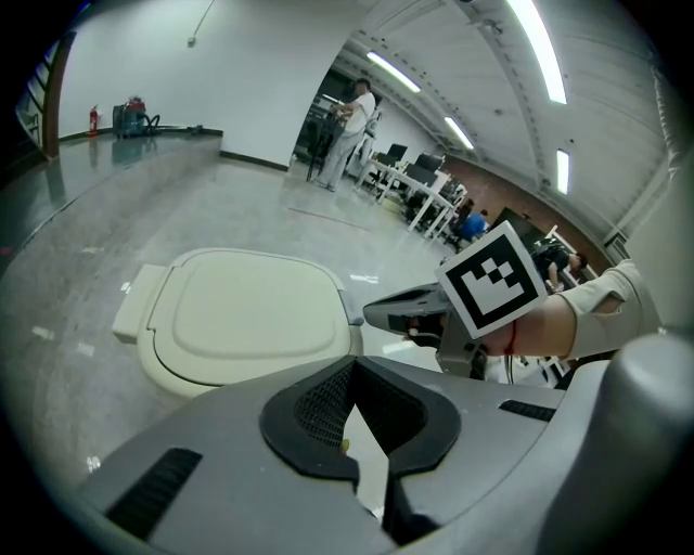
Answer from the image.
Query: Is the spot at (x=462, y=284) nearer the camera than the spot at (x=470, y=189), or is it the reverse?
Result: The spot at (x=462, y=284).
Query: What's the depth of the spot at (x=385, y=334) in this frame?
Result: 0.76 m.
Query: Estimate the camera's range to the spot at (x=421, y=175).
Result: 2.24 m.
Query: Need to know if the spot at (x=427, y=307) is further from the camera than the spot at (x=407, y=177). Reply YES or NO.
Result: NO.
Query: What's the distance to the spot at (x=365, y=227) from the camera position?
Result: 1.74 m.
